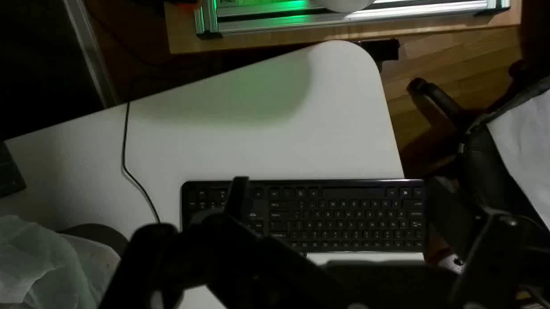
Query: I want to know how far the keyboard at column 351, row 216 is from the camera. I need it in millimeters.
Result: 600 mm.
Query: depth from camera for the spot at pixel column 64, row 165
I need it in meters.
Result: 0.614 m.
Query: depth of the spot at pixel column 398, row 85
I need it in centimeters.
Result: 132.7 cm.
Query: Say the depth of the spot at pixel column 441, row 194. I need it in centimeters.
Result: 14.6 cm.
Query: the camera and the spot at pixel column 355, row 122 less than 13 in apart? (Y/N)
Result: N.
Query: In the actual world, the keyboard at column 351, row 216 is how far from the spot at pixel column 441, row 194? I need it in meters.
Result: 0.468 m.
